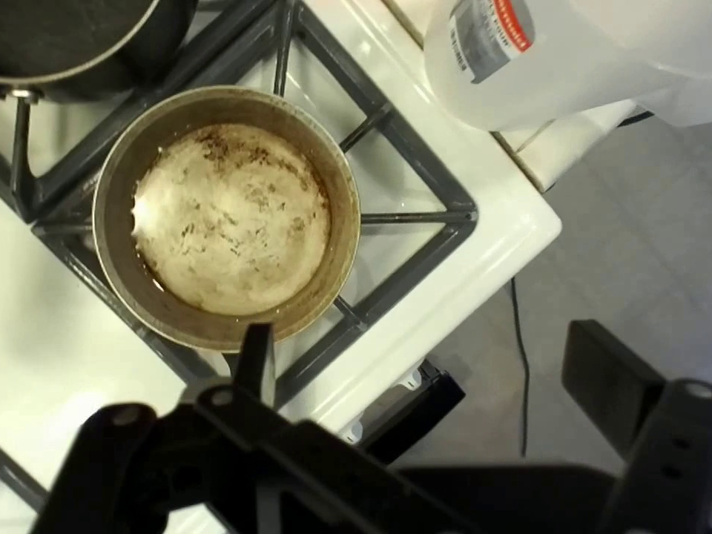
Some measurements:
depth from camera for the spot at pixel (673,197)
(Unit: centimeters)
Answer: Around 149.6 centimeters.
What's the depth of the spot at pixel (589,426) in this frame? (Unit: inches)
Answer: Close to 60.0 inches.
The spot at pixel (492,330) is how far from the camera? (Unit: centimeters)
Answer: I'd estimate 144.9 centimeters.
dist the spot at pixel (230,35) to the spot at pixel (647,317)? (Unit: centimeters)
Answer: Roughly 145.2 centimeters.
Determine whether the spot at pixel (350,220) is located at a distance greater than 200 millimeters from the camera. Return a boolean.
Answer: True
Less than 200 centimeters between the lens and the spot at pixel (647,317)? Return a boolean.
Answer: True
